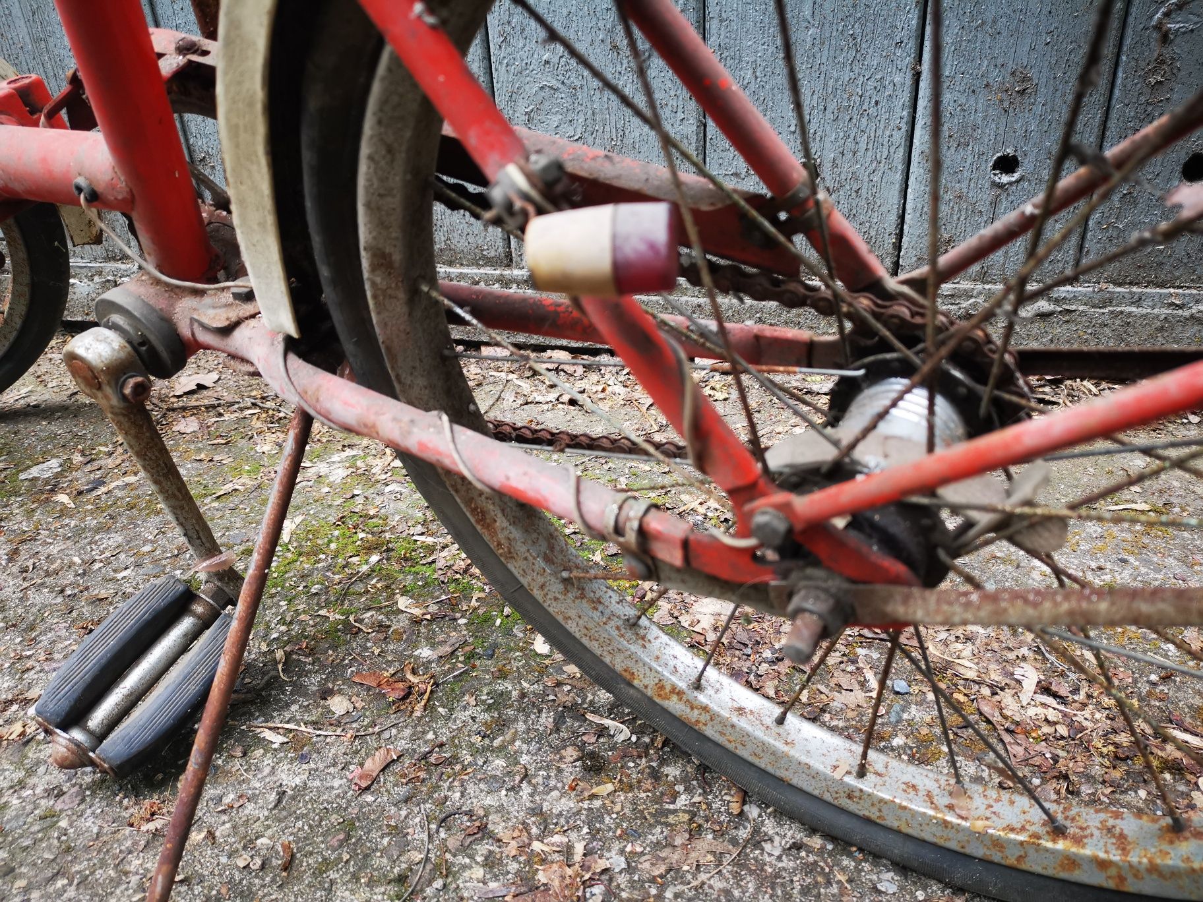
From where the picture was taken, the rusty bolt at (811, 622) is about 38 centimeters away.
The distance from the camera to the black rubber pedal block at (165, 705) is 54 centimeters.
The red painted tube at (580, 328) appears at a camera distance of 49 centimeters.
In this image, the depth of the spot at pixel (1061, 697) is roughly 56 centimeters.
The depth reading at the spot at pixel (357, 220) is 42 centimeters.
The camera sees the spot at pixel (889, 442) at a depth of 40 centimeters.
